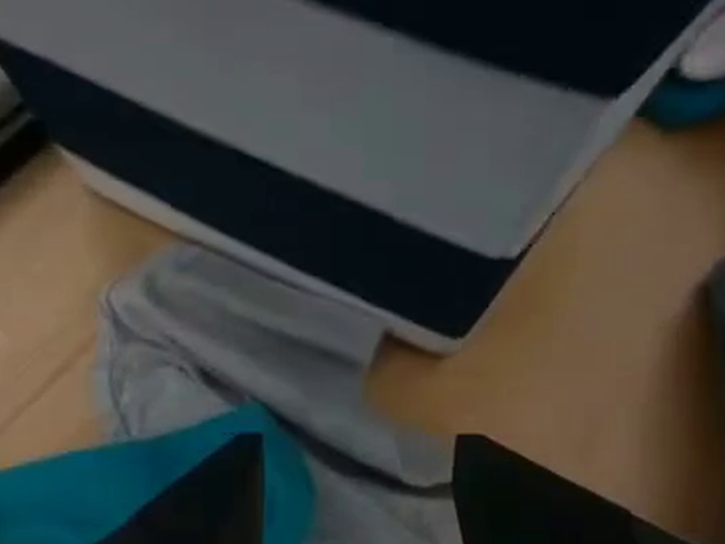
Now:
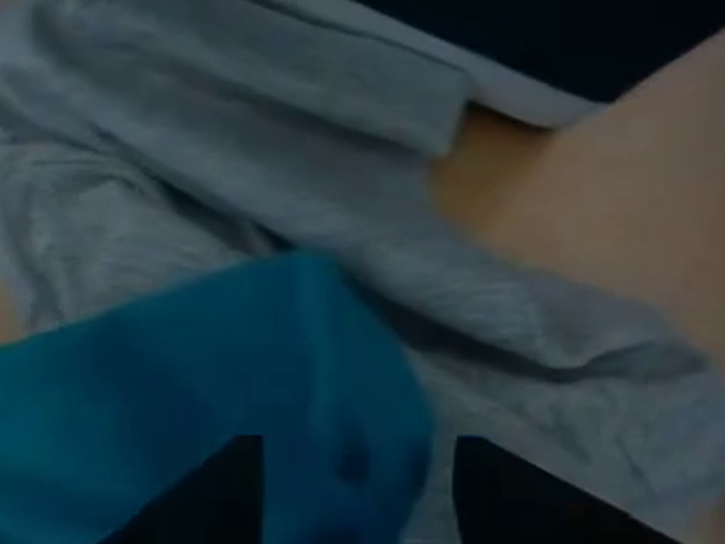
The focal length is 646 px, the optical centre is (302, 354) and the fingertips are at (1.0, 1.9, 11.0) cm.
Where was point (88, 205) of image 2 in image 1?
[157, 378]
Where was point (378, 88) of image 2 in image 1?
[330, 325]
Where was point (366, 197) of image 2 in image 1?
[316, 382]
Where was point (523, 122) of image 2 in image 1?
[424, 350]
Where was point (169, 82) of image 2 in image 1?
[213, 315]
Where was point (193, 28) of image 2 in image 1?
[229, 288]
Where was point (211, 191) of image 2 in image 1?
[227, 375]
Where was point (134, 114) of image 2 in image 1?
[191, 331]
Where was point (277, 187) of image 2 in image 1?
[264, 374]
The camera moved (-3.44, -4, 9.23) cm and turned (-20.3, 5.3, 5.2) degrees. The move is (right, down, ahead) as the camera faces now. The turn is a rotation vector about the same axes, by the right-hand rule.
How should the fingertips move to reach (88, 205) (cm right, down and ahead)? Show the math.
Same point in image 1: (157, 378)
Lens distortion: small
Corrected for the turn = (157, 378) rotated by (20.3, -5.3, -5.2) degrees = (75, 157)
Parallax in y = 157 - 205 = -48 px
Pixels from centre = 157 - 354 = -197 px
Depth = (focal length * move down - pixels from centre * move ahead) / parallax = (646 * (-4) - (-197) * 9.23) / (-48) = (-2584 - (-1818.31)) / (-48) = -765.69 / (-48) = 16.0 cm
Right of the camera = (x - centre x) * depth / focal length = (88 - 302) * 16.0 / 646 = -5.3 cm
Down from the camera = (y - centre y) * depth / focal length = (205 - 354) * 16.0 / 646 = -3.7 cm
Offset = (right, down, depth) - fingertips = (-5.3, -3.7, 16.0) - (1.0, 1.9, 11.0) = (-6.3, -5.6, 5.0) cm
If I closed now, would that point be between the fingertips? no
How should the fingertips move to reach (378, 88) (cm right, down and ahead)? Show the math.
Same point in image 1: (330, 325)
Lens distortion: small
Corrected for the turn = (330, 325) rotated by (20.3, -5.3, -5.2) degrees = (255, 82)
Parallax in x = 255 - 378 = -123 px
Pixels from centre = 255 - 302 = -47 px
Depth = (focal length * move right - pixels from centre * move ahead) / parallax = (646 * (-3.44) - (-47) * 9.23) / (-123) = (-2222.24 - (-433.81)) / (-123) = -1788.43 / (-123) = 14.5 cm
Right of the camera = (x - centre x) * depth / focal length = (378 - 302) * 14.5 / 646 = 1.7 cm
Down from the camera = (y - centre y) * depth / focal length = (88 - 354) * 14.5 / 646 = -6.0 cm
Offset = (right, down, depth) - fingertips = (1.7, -6.0, 14.5) - (1.0, 1.9, 11.0) = (0.7, -7.9, 3.5) cm
If I closed now, would that point be between the fingertips? no
